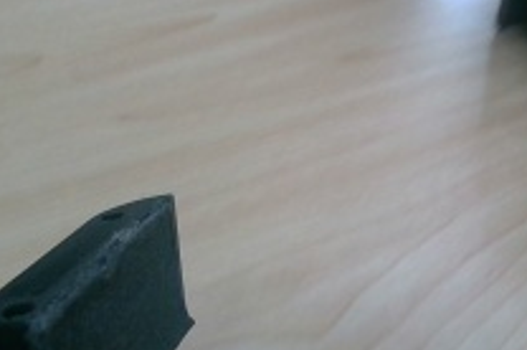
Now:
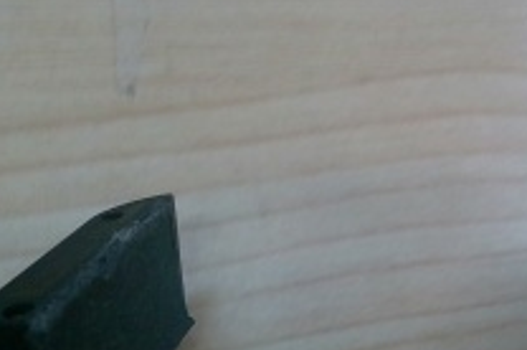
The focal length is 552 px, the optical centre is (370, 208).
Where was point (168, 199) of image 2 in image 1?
on the gripper
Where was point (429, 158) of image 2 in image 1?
out of view
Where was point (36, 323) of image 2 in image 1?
on the gripper
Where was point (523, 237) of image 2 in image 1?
out of view
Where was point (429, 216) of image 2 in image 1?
out of view
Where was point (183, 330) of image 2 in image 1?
on the gripper
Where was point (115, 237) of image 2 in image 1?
on the gripper
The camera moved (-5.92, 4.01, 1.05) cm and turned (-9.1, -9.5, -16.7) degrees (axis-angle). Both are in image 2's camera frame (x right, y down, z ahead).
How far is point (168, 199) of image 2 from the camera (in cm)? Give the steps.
In image 1: it moves with the camera, so can't triangulate
Depth ≈ 8.8 cm
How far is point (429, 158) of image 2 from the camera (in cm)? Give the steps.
In image 1: out of view, so can't triangulate
Depth ≈ 13.2 cm
